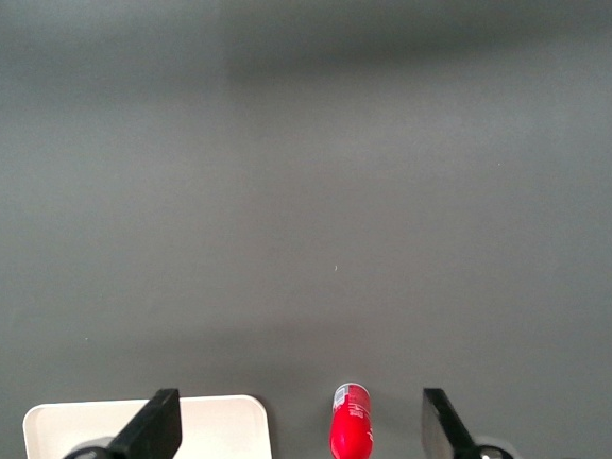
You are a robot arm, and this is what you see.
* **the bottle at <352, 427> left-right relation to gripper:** Right
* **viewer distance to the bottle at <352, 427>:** 48.0 cm
